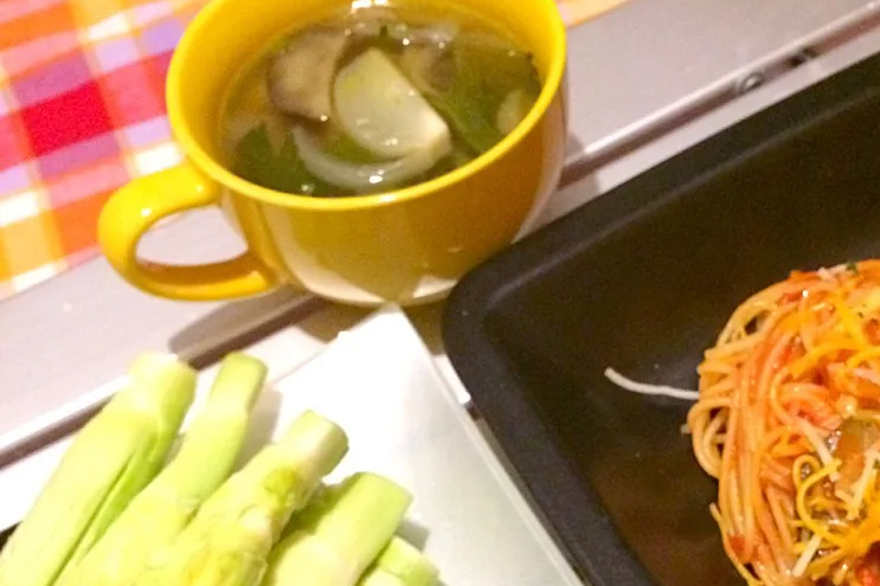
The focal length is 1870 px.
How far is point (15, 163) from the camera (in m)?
0.616
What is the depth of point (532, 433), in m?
0.484
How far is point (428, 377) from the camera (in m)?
0.517
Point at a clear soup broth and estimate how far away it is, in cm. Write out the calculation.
Position in the image: (376, 98)
Opposite edges: (222, 136), (532, 63)
Span in the image = sqrt((532 - 222)^2 + (136 - 63)^2) = 318 px
Actual span: about 8.8 cm
Distance = focal length * actual span / span in the image = 1870 * 8.8 / 318 = 51.7 cm
